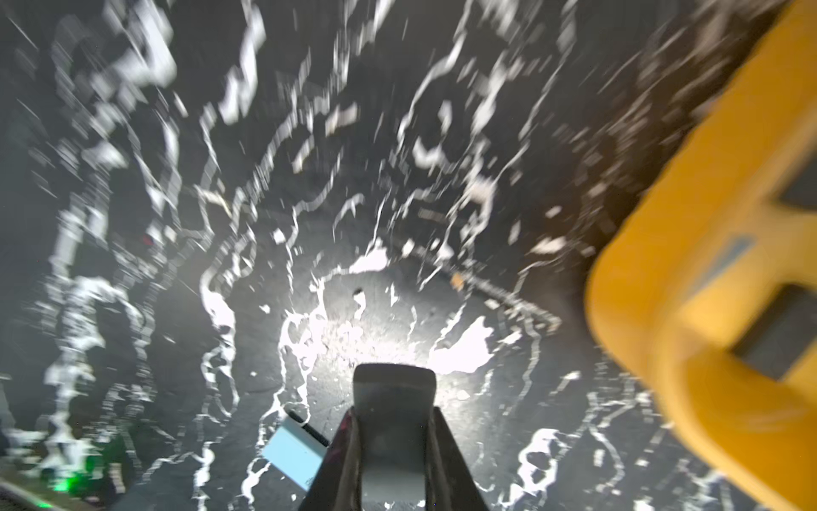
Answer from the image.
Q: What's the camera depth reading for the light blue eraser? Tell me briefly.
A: About 18 cm.
